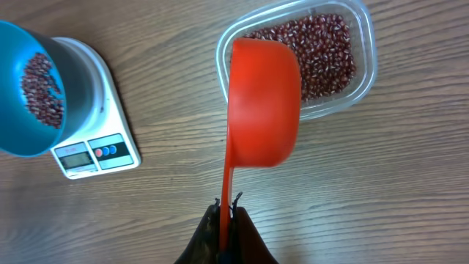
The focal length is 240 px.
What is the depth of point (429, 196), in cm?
31.6
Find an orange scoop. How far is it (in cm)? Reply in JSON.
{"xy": [264, 91], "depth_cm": 9.1}
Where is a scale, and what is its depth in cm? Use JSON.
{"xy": [98, 152], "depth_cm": 38.6}
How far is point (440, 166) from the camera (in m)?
0.305
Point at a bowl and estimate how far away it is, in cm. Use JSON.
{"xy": [28, 138], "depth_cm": 34.1}
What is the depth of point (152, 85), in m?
0.360
